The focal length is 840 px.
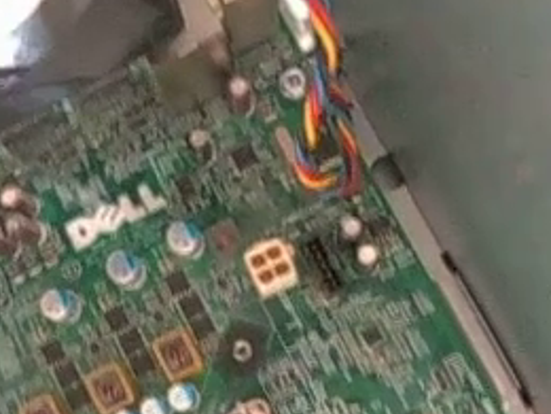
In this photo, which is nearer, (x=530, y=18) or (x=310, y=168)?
(x=530, y=18)

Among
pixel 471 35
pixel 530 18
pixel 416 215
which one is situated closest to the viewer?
pixel 530 18

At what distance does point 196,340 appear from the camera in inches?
8.35

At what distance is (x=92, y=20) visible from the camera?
0.165 metres

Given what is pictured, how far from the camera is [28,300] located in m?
0.216

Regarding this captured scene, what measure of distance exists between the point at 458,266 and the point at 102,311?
9.3cm

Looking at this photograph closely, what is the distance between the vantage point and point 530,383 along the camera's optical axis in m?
0.210

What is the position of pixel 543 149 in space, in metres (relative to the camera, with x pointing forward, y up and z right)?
(0.144, 0.009, 0.044)

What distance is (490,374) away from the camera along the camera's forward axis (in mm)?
216

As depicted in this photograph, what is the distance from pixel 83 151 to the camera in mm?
227

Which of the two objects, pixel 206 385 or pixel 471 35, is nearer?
pixel 471 35

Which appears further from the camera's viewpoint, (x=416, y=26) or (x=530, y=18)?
(x=416, y=26)

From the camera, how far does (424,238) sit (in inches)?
8.97

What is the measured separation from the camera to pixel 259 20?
22.2 cm

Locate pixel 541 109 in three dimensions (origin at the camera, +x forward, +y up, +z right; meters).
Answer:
(0.138, 0.015, 0.041)

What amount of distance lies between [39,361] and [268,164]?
7.9cm

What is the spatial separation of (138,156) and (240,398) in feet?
0.229

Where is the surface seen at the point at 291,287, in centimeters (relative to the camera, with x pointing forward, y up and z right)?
(21.5, -2.1, 0.4)

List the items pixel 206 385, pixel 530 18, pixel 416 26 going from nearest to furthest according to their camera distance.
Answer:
pixel 530 18 < pixel 416 26 < pixel 206 385

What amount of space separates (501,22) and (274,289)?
0.314ft

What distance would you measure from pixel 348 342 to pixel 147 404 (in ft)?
0.174

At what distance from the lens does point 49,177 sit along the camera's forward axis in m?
0.225

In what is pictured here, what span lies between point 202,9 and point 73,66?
4.1 centimetres
